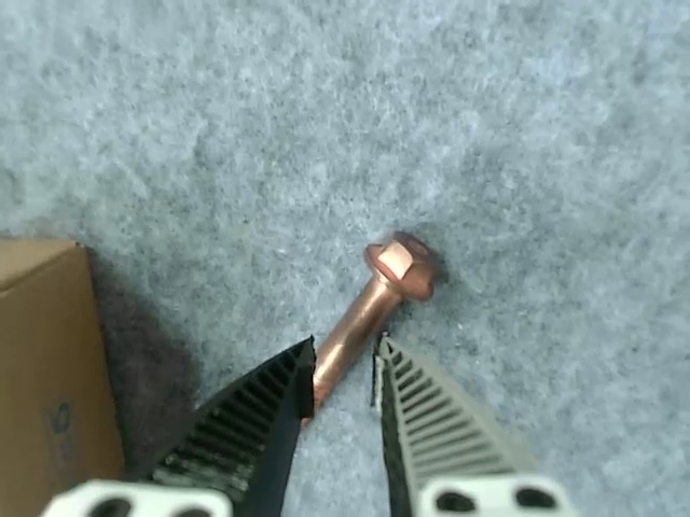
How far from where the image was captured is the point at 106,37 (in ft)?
0.385

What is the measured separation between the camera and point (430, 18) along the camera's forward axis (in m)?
0.114

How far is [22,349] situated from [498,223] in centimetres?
12.9

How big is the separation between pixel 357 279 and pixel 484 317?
0.132 feet

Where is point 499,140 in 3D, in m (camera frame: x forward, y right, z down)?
(0.125, 0.040, -0.030)

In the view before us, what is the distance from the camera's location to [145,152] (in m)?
0.129

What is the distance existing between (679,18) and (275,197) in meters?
0.106

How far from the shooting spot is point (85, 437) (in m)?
0.152

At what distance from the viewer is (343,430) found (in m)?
0.163

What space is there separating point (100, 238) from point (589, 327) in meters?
0.146

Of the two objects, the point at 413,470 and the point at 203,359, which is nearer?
the point at 413,470

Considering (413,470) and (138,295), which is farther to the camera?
(138,295)

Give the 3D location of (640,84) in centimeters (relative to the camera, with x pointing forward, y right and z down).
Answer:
(11.8, 7.2, -4.2)

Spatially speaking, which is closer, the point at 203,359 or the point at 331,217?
the point at 331,217

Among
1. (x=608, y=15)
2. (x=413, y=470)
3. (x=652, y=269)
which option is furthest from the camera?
(x=652, y=269)

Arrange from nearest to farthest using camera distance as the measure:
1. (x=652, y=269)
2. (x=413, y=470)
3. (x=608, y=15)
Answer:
1. (x=413, y=470)
2. (x=608, y=15)
3. (x=652, y=269)

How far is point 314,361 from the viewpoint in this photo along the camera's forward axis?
12.2cm

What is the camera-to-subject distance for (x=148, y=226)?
0.138 meters

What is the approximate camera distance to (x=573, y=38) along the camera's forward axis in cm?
11.4

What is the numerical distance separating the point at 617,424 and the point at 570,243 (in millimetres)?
70

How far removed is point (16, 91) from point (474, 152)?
118 mm

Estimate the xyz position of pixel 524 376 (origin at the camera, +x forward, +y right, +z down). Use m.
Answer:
(0.154, 0.057, 0.037)

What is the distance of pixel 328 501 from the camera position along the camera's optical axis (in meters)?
0.177
